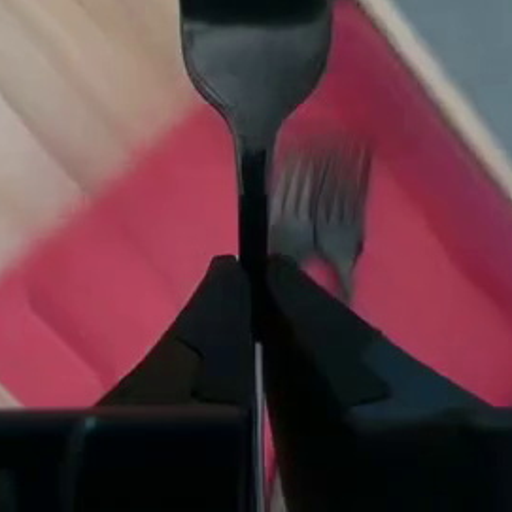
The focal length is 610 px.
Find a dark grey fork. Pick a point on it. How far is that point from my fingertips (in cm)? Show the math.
Where the fingertips would meet: at (261, 281), depth ≈ 10.9 cm
Dark grey fork: at (254, 12), depth ≈ 9.7 cm
Forward = object depth − fingertip depth = 9.7 − 10.9 = -1.2 cm
Right of the fingertips ≈ -0.2 cm
Down from the fingertips ≈ -4.5 cm
Straight-line distance = √(forward² + right² + down²) = √((-1.2)² + (-0.2)² + (-4.5)²) = 4.7 cm
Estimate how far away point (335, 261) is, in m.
0.299
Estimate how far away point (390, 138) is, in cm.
29.0
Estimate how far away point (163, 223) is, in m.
0.288
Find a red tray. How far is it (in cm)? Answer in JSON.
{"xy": [467, 297], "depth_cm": 31.4}
